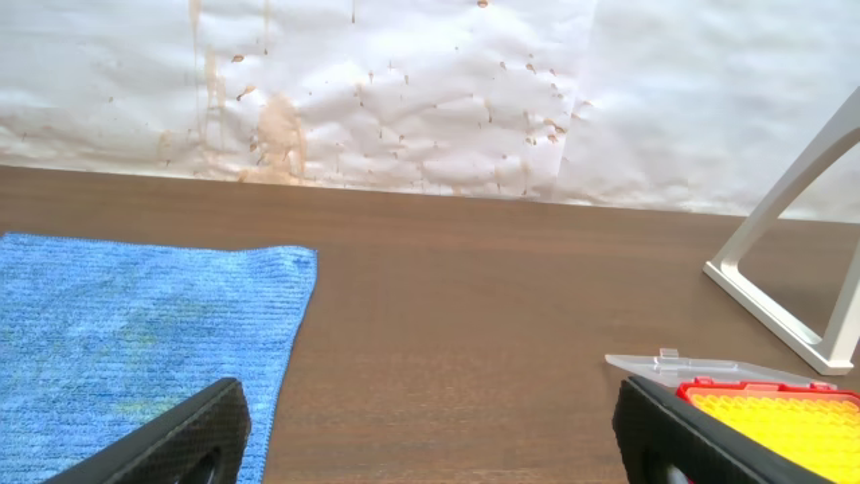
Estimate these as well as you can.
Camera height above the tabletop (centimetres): 25.1
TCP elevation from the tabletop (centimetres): 17.2
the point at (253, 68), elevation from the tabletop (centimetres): 14.4
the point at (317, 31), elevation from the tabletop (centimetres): 19.3
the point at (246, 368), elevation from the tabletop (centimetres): 0.0
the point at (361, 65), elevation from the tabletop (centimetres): 16.0
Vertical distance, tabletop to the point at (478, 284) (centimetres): 0.0
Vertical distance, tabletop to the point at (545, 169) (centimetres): 4.8
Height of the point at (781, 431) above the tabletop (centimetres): 5.6
